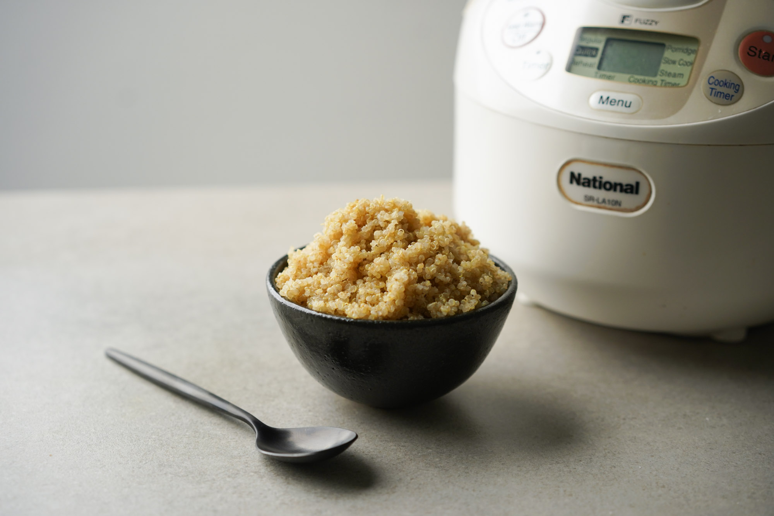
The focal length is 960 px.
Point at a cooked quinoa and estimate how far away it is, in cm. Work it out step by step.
Location: (390, 266)
Endpoints: (288, 263), (508, 275)
Size in pixels = sqrt((508 - 288)^2 + (275 - 263)^2) = 220 px
True size: about 10.7 cm
Distance = focal length * true size / size in pixels = 960 * 10.7 / 220 = 46.7 cm
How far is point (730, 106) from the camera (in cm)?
49.7
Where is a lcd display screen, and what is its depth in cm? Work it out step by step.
Location: (633, 57)
Endpoints: (571, 52), (695, 60)
Size in pixels = sqrt((695 - 571)^2 + (60 - 52)^2) = 124 px
True size: about 6.7 cm
Distance = focal length * true size / size in pixels = 960 * 6.7 / 124 = 51.9 cm
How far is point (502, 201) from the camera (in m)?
0.576
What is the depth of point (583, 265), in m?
0.550
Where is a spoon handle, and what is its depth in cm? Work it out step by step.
Location: (182, 386)
Endpoints: (104, 351), (265, 425)
Size in pixels = sqrt((265 - 104)^2 + (425 - 351)^2) = 177 px
True size: about 9.6 cm
Distance = focal length * true size / size in pixels = 960 * 9.6 / 177 = 52.1 cm
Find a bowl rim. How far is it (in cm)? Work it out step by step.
Location: (431, 321)
Endpoints: (268, 291), (510, 300)
Size in pixels = sqrt((510 - 268)^2 + (300 - 291)^2) = 242 px
True size: about 11.7 cm
Distance = focal length * true size / size in pixels = 960 * 11.7 / 242 = 46.4 cm
